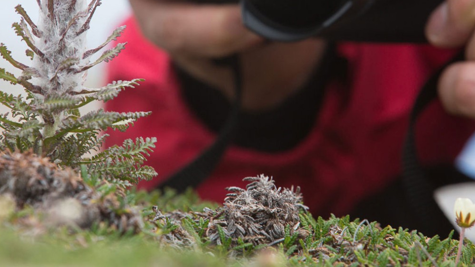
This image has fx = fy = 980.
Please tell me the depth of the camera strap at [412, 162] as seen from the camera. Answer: About 418 mm from the camera.
